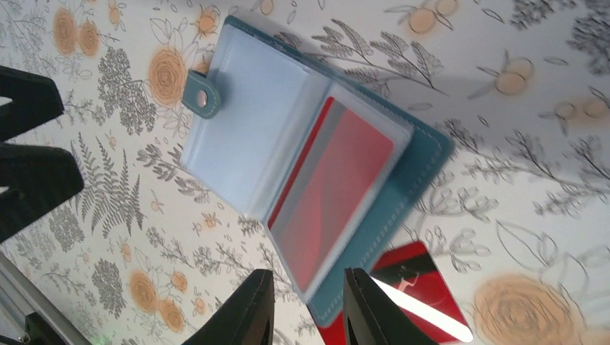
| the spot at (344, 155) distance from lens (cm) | 14.2 |
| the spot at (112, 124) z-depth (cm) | 26.8 |
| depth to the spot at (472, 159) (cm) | 13.9 |
